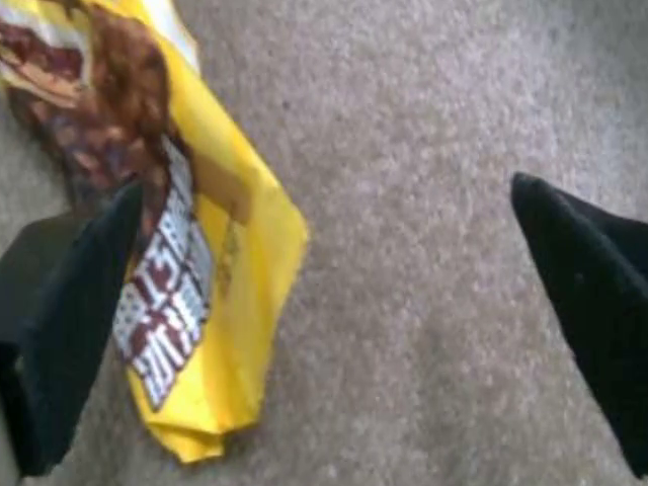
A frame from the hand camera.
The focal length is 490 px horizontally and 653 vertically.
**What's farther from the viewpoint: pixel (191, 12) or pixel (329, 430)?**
Pixel (191, 12).

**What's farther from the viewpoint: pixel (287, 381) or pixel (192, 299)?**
Pixel (287, 381).

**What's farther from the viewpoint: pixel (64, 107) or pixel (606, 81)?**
Pixel (606, 81).

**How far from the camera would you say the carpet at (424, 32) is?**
About 0.224 m.

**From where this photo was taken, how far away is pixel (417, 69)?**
About 0.217 m.

